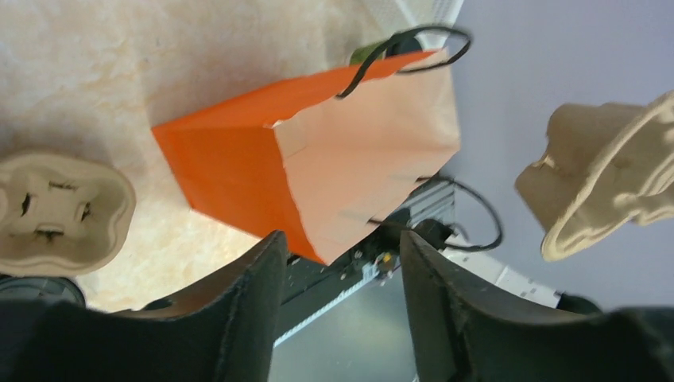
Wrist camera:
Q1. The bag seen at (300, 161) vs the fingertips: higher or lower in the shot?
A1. Higher.

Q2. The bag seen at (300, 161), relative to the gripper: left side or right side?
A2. Left.

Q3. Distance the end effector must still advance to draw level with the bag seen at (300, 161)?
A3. 28 centimeters.

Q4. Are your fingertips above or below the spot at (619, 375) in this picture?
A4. Above.

